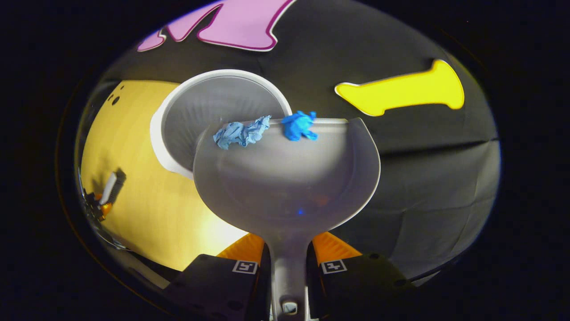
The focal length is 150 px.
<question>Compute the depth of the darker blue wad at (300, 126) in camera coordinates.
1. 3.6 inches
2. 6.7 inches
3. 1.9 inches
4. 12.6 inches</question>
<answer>2.</answer>
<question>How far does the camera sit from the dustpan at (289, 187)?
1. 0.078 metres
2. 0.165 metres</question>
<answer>2.</answer>
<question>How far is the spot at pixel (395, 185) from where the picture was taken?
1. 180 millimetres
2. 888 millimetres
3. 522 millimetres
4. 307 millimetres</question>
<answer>3.</answer>
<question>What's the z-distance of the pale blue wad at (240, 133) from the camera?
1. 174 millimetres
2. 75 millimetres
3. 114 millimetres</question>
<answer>1.</answer>
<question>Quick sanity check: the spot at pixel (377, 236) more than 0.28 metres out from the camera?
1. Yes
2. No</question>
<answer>1.</answer>
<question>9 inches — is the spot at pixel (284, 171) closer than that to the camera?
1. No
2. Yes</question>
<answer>2.</answer>
